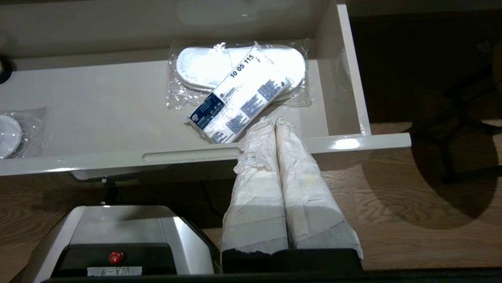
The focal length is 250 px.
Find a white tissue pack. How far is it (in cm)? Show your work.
Position in the image: (255, 83)
Opposite edges: (207, 136), (273, 64)
Size in the image = √((273 - 207)² + (136 - 64)²) = 98 px
Actual size ≈ 19.0 cm
Depth = focal length · actual size / size in the image = 250 · 19.0 / 98 = 48.5 cm
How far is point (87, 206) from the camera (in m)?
0.631
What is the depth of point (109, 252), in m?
0.606
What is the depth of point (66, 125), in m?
0.541
